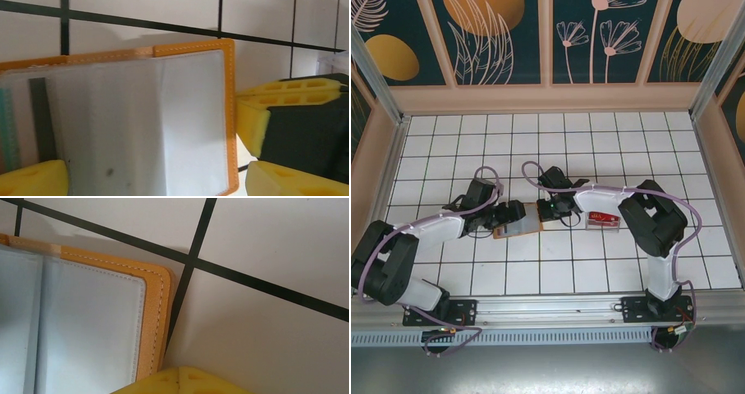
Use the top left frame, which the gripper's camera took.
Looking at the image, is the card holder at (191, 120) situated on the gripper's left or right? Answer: The answer is right.
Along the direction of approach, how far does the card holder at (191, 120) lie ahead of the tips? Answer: Roughly 4.6 cm ahead of the tips.
